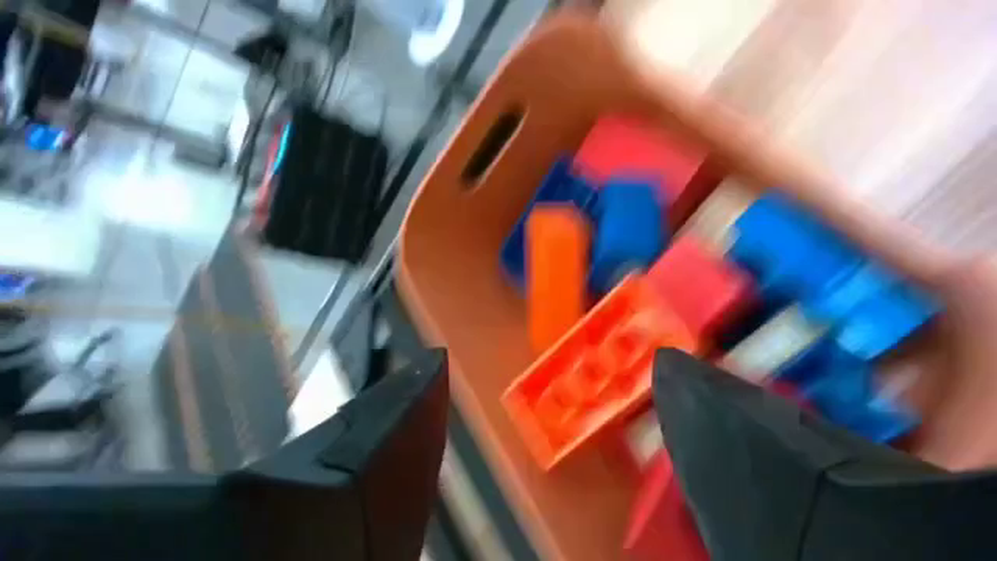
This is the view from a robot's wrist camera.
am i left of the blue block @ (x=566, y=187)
Yes
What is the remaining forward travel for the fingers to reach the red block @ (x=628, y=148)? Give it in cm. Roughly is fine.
14 cm
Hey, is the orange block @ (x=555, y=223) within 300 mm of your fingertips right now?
Yes
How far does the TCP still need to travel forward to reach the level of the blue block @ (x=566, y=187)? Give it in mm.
155 mm
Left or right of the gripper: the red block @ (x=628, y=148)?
Right
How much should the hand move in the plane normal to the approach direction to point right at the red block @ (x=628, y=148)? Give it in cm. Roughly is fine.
Right: 5 cm; up: 4 cm
